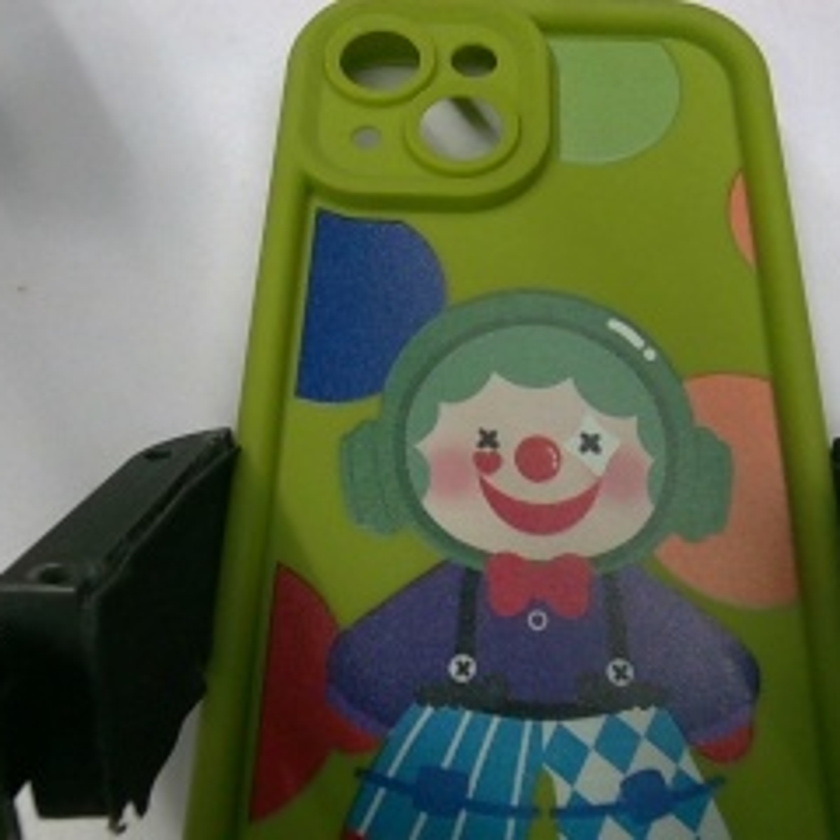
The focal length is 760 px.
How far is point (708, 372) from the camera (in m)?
0.089
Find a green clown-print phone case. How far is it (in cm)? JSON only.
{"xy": [537, 652], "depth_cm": 7.8}
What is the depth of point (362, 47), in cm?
12.2
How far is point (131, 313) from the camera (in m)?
0.117
